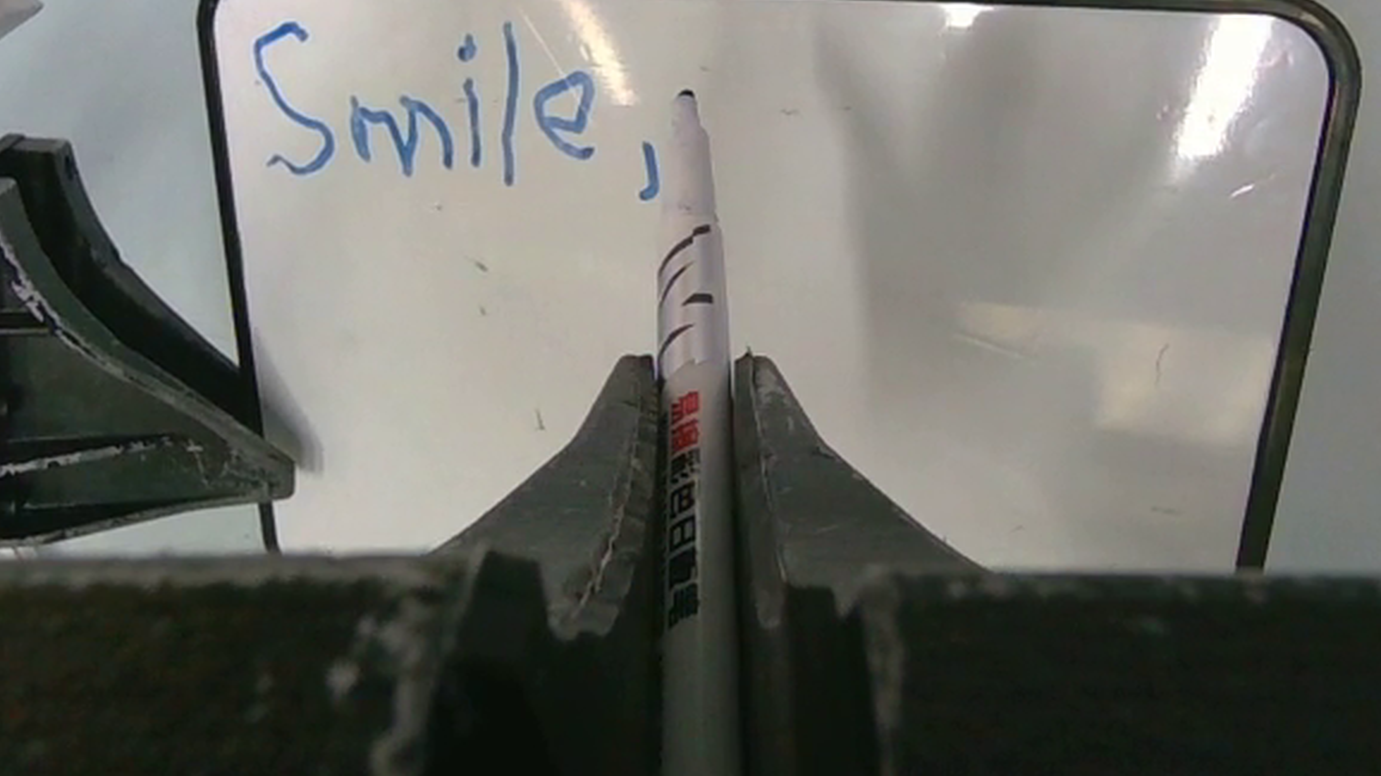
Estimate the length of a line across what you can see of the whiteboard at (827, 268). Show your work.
Actual size ≈ 29.1 cm
Edges: (229, 254), (1320, 280)
Size in pixels = √((1320 − 229)² + (280 − 254)²) = 1091 px
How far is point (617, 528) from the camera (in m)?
0.083
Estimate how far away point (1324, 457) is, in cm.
32.9
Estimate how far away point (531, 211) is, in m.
0.277
